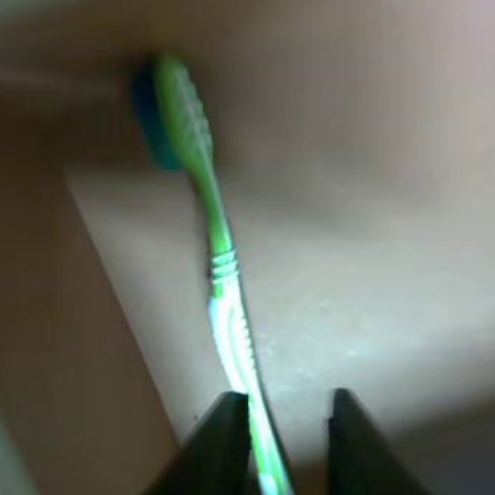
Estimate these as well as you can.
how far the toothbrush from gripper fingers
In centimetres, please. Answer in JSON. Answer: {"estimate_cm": 8.3}
